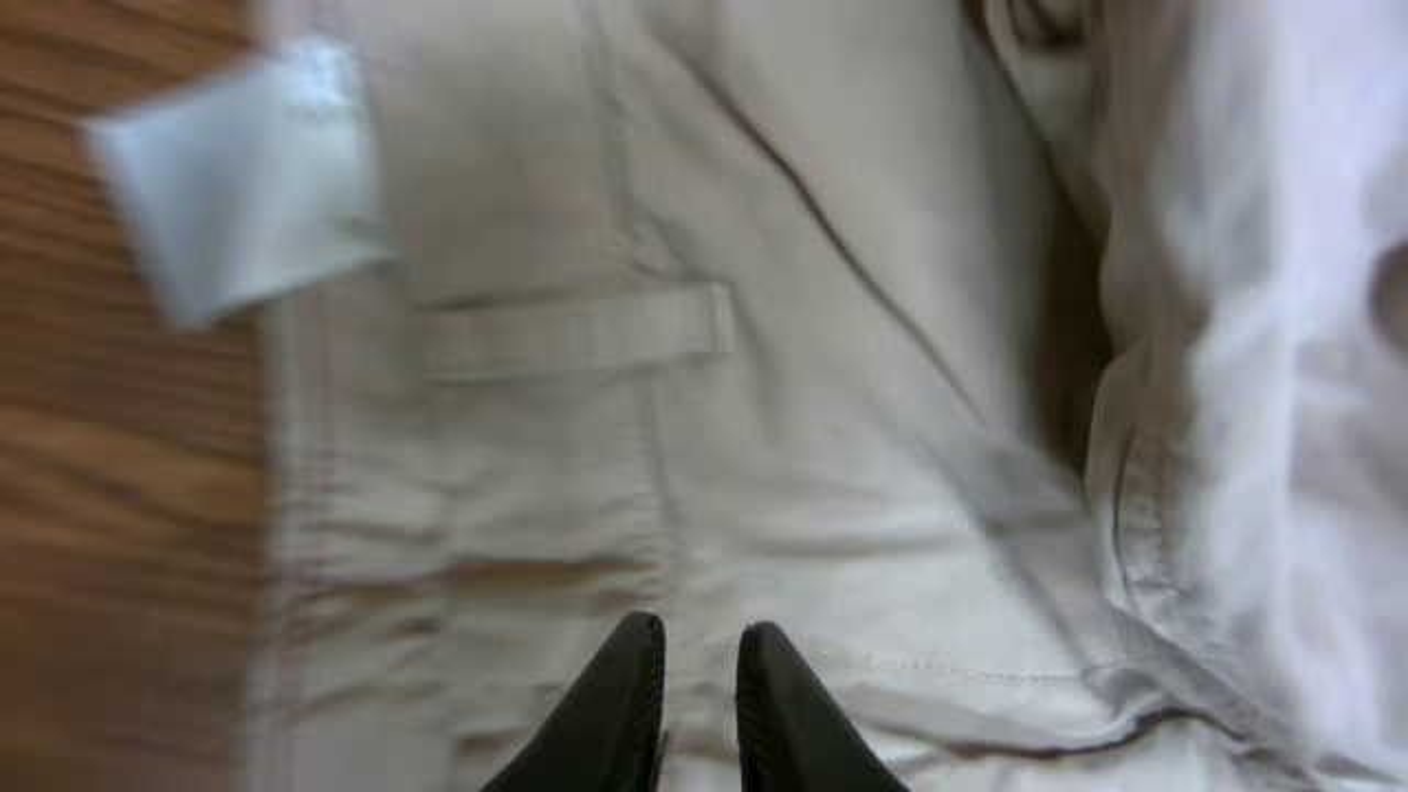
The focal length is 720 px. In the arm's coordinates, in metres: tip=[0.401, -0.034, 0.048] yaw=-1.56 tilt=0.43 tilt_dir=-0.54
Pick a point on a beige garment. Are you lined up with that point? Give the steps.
Beige garment: pixel (691, 394)
Going straight down, the gripper lands at: (643, 540)
Gap right in the picture ≈ 0.009 m
Gap up in the picture ≈ 0.030 m
Picture right, in the arm's axes = (cos(yaw), sin(yaw)) = (cos(-1.56), sin(-1.56)) = (0.011, -1.000)
Picture up, in the arm's axes = (-sin(yaw), cos(yaw)) = (1.000, 0.011)
Move = gap right × picture right + gap up × picture up = 0.009 × (0.011, -1.000) + 0.030 × (1.000, 0.011) = (0.030, -0.009) m
Target = tip + move = (0.401, -0.034) + (0.030, -0.009) = (0.431, -0.043) m
Length of the move = √(0.030² + (-0.009)²) = 0.031 m
Lined up (within 0.02 m)? 0.031 ≥ 0.02, so no
